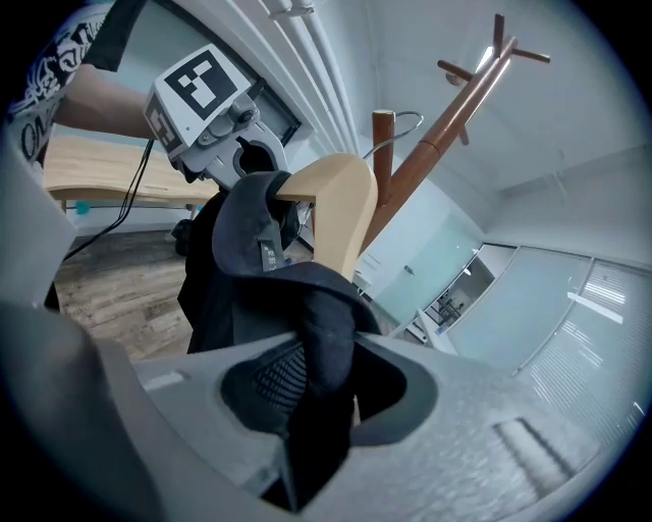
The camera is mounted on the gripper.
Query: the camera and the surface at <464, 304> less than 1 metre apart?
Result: No
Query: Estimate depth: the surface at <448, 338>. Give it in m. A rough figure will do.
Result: 1.5 metres
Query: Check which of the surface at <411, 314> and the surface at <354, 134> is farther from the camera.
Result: The surface at <411, 314>
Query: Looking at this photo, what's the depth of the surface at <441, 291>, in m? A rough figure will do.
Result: 2.4 metres
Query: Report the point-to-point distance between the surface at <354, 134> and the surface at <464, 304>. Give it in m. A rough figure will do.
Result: 3.6 metres
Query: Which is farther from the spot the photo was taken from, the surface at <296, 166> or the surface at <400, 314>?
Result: The surface at <400, 314>
